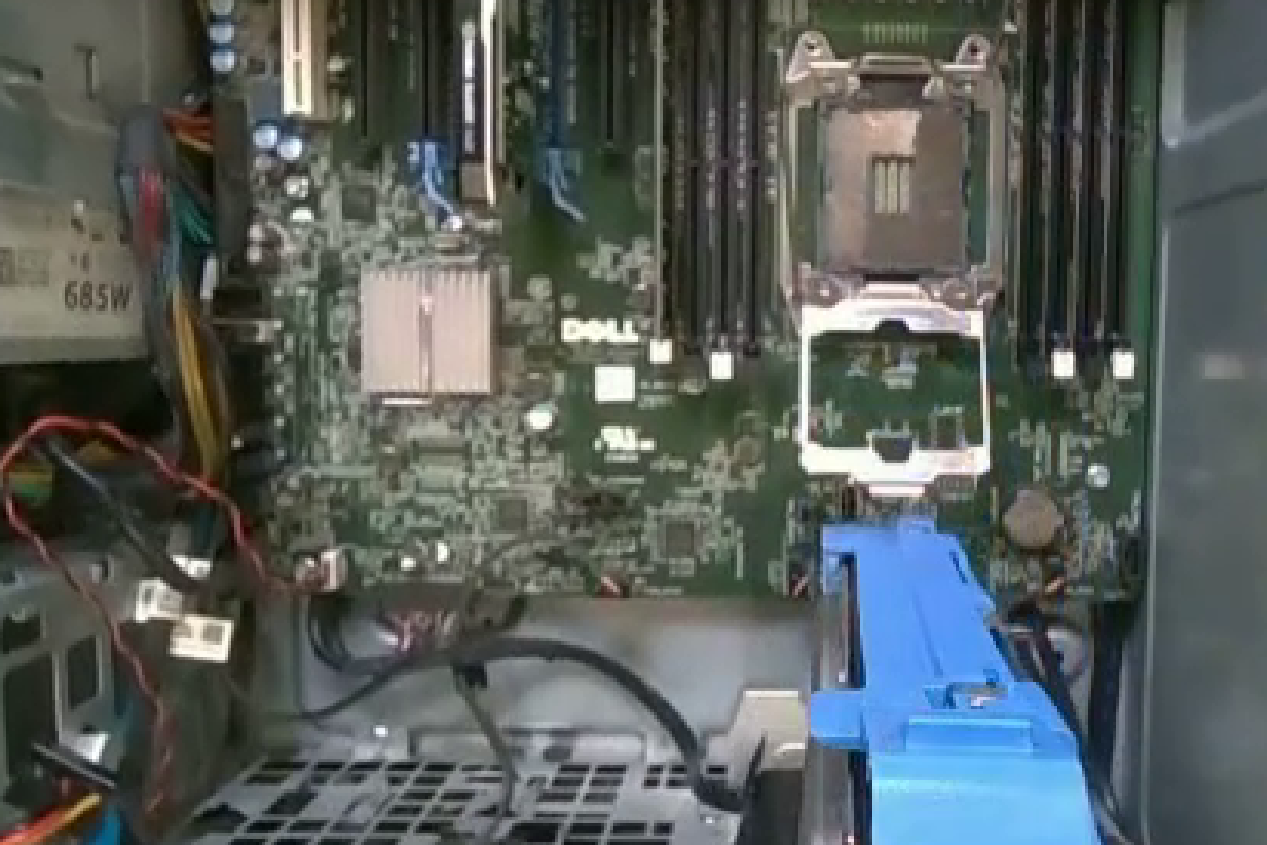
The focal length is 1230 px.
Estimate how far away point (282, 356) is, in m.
0.426
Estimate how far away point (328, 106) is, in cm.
41.5
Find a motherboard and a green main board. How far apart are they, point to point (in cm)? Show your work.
Motherboard: at (692, 94), depth ≈ 41.7 cm
Green main board: at (547, 482), depth ≈ 43.3 cm
Offset in the image plane ≈ 14.3 cm
Depth offset = 43.3 - 41.7 = 1.6 cm
Distance = √(offset in the image plane² + depth offset²) = √(14.3² + 1.6²) = 14.4 cm
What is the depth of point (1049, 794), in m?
0.108
